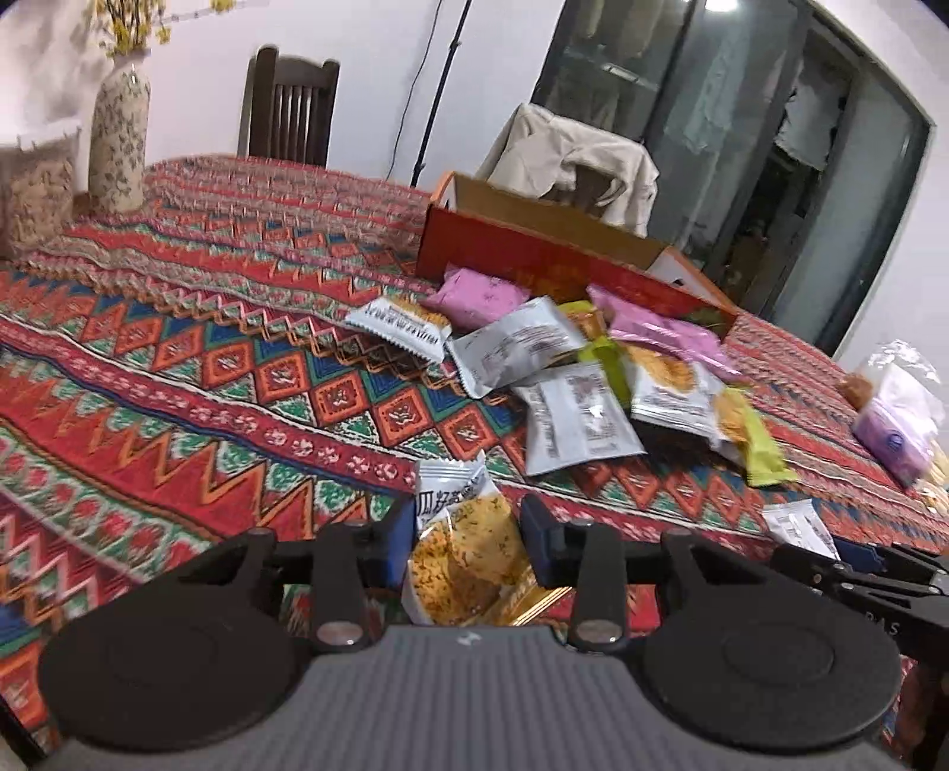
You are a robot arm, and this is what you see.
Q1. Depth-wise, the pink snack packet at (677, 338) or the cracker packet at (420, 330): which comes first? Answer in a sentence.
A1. Weighing the pink snack packet at (677, 338) against the cracker packet at (420, 330) for camera distance, the nearer is the cracker packet.

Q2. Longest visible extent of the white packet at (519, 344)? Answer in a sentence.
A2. The actual length of the white packet at (519, 344) is close to 80 millimeters.

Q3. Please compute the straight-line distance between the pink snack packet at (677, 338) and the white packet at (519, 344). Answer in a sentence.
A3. Going straight from the pink snack packet at (677, 338) to the white packet at (519, 344) covers 146 millimeters.

